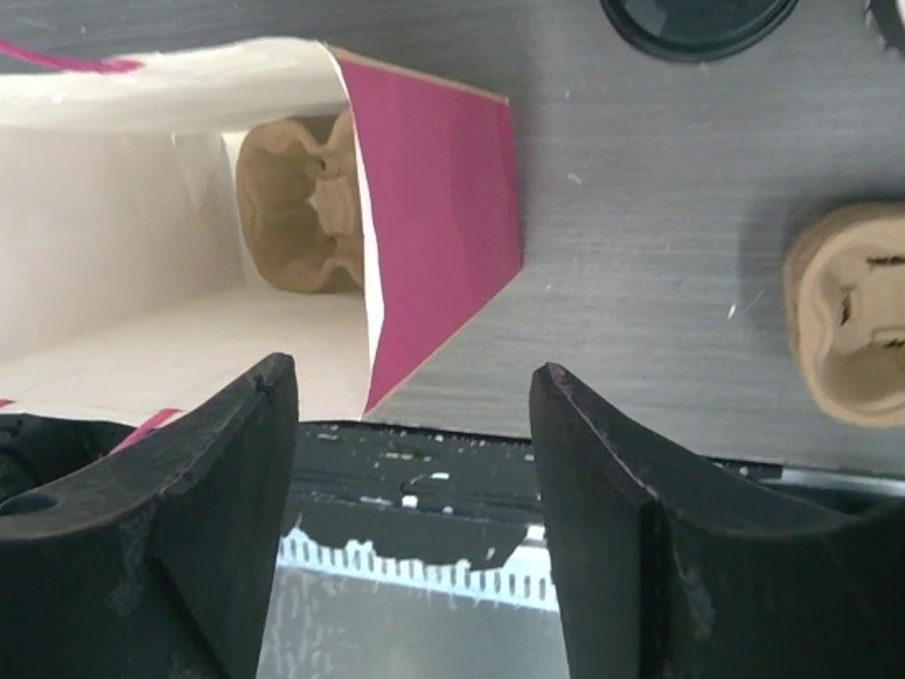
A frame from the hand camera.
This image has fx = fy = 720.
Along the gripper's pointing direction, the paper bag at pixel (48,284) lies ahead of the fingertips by 0.145 meters.
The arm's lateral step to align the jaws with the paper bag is 0.182 meters left.
